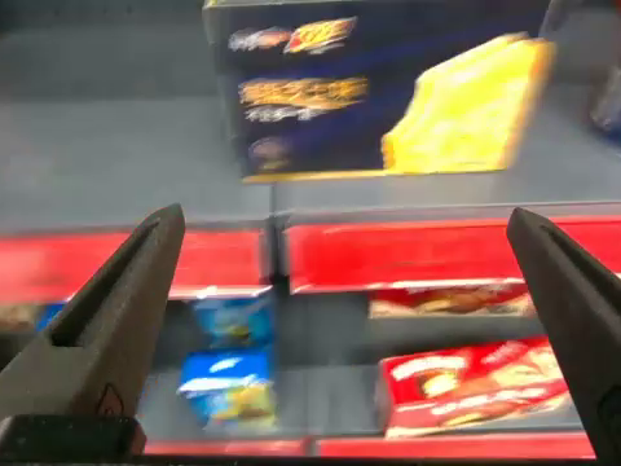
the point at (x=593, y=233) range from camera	23.7 centimeters
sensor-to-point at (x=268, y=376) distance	47.8 centimeters
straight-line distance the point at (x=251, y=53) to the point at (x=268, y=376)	37.0 centimeters
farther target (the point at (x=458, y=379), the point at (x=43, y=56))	the point at (x=458, y=379)
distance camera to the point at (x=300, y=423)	55.3 centimeters
